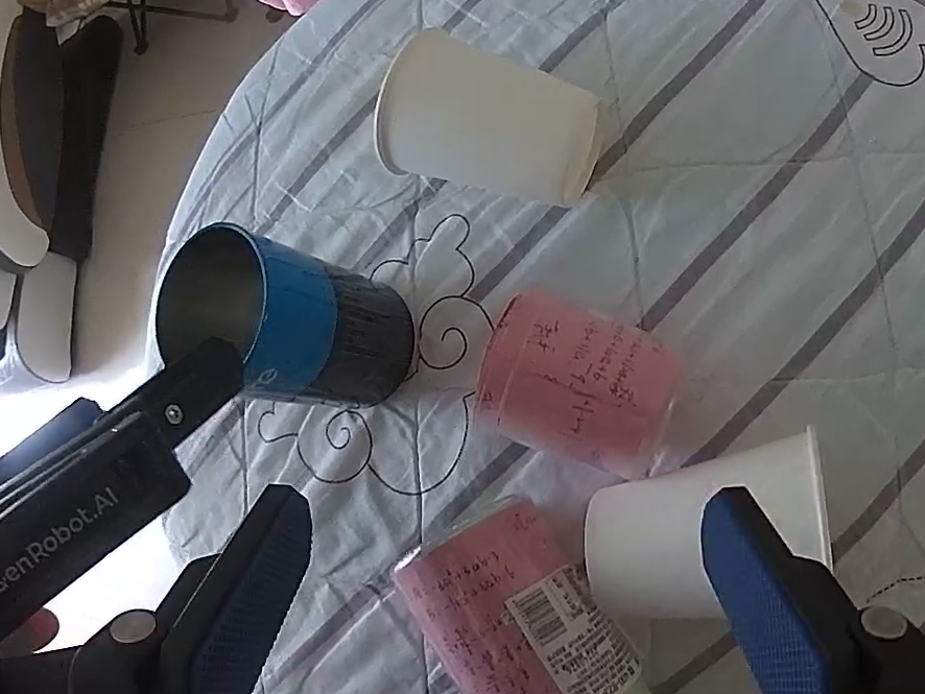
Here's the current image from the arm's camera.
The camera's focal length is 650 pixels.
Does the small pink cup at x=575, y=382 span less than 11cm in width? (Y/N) Y
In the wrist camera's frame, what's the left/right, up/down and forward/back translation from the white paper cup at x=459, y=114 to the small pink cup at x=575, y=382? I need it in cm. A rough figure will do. right: 4; down: 11; back: 3
